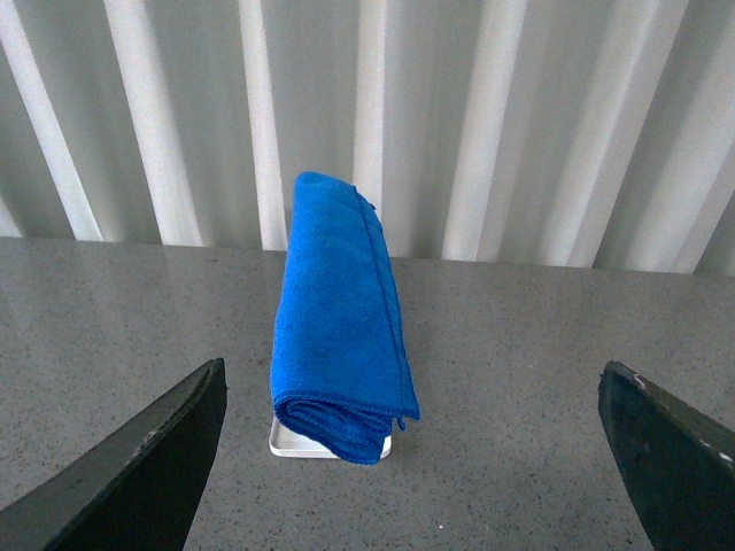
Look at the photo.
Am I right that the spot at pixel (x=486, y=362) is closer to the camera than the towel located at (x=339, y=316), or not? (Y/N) N.
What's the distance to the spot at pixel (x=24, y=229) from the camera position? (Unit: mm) 731 mm.
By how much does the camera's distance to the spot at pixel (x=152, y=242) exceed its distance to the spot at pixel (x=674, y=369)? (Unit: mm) 233 mm.
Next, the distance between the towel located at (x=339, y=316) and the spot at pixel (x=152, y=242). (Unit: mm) 536 mm.
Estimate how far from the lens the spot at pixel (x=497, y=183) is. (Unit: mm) 639 mm.
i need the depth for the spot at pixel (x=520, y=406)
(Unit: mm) 452 mm.
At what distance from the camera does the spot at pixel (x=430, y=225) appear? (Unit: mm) 707 mm.
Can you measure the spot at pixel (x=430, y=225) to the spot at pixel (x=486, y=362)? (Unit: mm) 268 mm.
